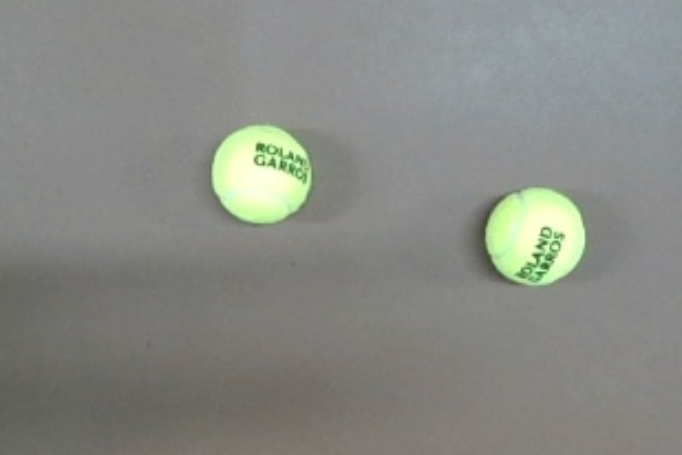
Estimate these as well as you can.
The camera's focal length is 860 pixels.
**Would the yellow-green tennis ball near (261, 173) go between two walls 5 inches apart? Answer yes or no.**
yes

